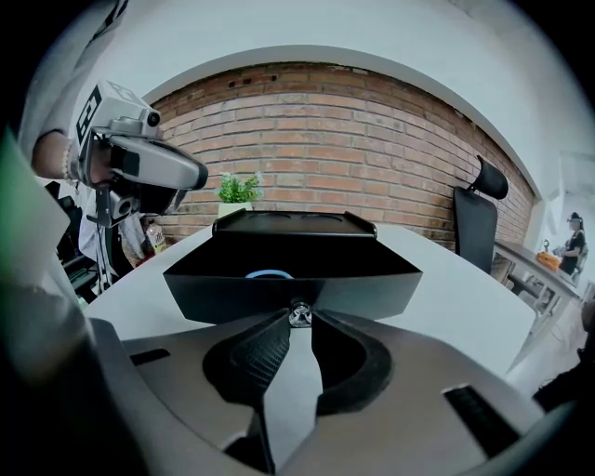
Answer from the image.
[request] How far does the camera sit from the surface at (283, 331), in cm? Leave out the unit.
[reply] 9.3
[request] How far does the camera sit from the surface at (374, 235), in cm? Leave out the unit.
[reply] 19.9
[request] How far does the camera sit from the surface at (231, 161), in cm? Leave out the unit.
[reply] 53.7
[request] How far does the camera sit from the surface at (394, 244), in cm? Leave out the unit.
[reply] 38.1
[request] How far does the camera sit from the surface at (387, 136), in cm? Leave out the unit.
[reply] 47.2
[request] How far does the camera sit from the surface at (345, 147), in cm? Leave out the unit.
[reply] 50.6
